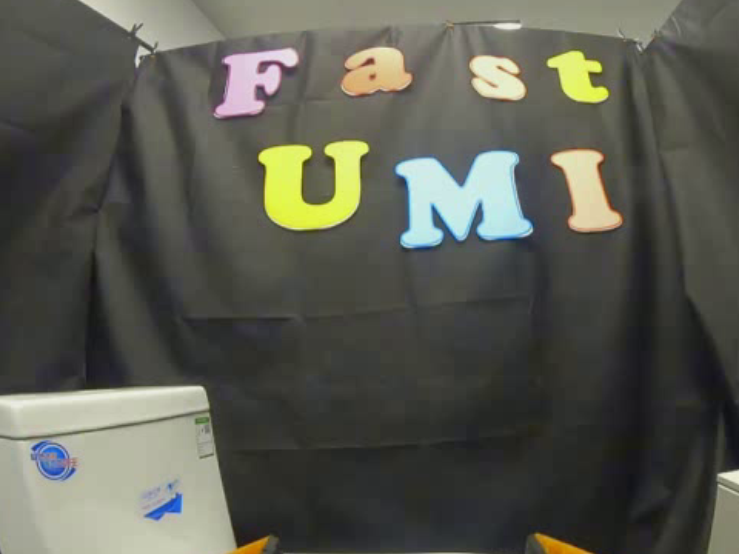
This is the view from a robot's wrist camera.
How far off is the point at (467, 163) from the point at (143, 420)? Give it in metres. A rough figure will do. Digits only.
1.2
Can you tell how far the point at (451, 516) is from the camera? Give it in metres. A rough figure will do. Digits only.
1.1
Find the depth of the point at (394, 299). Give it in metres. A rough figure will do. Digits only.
1.3
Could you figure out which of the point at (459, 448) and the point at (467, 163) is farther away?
point at (467, 163)
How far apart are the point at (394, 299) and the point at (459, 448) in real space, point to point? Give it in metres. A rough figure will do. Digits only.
0.5
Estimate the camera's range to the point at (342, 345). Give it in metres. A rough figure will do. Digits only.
1.3
